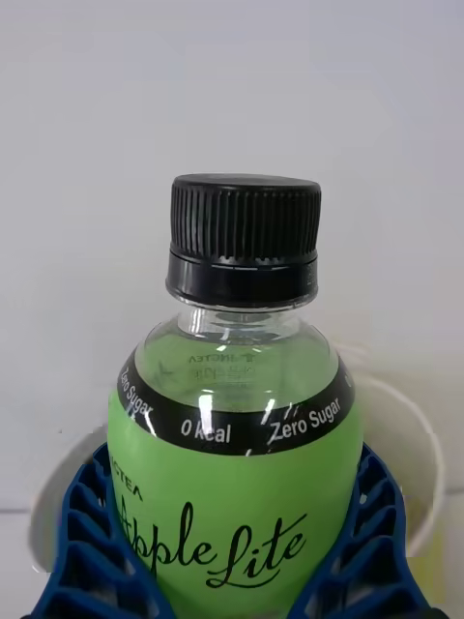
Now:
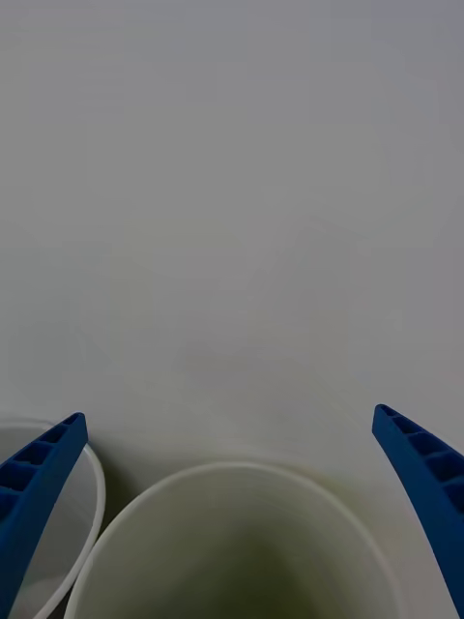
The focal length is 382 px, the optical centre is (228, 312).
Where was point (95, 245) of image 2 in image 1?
[136, 261]
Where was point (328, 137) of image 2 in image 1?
[263, 126]
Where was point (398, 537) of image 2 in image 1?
[442, 406]
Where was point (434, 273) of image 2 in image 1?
[377, 190]
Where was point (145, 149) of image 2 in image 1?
[146, 183]
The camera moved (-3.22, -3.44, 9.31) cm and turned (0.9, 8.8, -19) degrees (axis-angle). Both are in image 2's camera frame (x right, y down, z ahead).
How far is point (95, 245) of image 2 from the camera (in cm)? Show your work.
Match in image 1: (136, 261)
Lens distortion: small
Corrected for the turn = (136, 261) rotated by (-0.9, -8.8, 19) degrees = (95, 227)
Shift in y = 227 - 245 = -18 px
Pixels from centre = 227 - 312 = -85 px
Depth = (focal length × move down - pixels from centre × move ahead) / shift = (382 × (-3.44) - (-85) × 9.31) / (-18) = (-1314.08 - (-791.35)) / (-18) = -522.73 / (-18) = 29.0 cm
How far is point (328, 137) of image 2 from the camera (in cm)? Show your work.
Match in image 1: (263, 126)
Lens distortion: small
Corrected for the turn = (263, 126) rotated by (-0.9, -8.8, 19) degrees = (262, 147)
Shift in x = 262 - 328 = -66 px
Pixels from centre = 262 - 228 = 34 px
Depth = (focal length × move right - pixels from centre × move ahead) / shift = (382 × (-3.22) - 34 × 9.31) / (-66) = (-1230.04 - 316.54) / (-66) = -1546.58 / (-66) = 23.4 cm
